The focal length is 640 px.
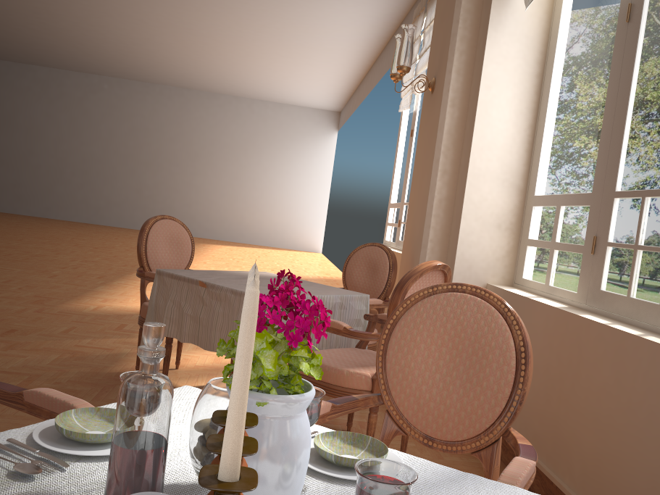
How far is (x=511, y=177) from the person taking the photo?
358 cm

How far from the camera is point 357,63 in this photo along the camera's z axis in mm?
12140

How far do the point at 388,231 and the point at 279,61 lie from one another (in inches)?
257

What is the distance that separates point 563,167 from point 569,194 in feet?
0.62

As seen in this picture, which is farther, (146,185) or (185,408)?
(146,185)

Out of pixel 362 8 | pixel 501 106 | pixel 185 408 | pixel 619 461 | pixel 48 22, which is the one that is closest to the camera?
pixel 185 408

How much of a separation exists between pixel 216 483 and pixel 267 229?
17632mm

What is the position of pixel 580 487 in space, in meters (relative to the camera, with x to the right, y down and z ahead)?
(0.91, 0.87, 2.33)

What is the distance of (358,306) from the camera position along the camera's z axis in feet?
10.7

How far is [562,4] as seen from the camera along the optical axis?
11.2 ft

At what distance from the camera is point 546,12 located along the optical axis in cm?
354

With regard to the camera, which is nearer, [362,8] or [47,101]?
[362,8]

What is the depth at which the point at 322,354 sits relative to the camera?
9.57ft

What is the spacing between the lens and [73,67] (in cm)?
1679

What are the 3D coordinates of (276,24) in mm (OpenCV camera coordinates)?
(-860, -3583, 10314)

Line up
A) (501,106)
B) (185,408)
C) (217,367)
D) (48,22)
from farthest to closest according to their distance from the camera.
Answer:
(48,22) > (217,367) > (501,106) > (185,408)

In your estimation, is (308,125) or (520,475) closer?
(520,475)

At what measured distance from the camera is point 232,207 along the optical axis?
1789 centimetres

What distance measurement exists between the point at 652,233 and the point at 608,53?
96cm

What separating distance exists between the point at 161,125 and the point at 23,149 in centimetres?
370

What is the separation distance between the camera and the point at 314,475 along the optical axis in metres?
0.93

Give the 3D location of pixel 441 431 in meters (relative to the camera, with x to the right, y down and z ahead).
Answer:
(0.27, 0.45, 1.55)

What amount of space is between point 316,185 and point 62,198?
6.87 meters
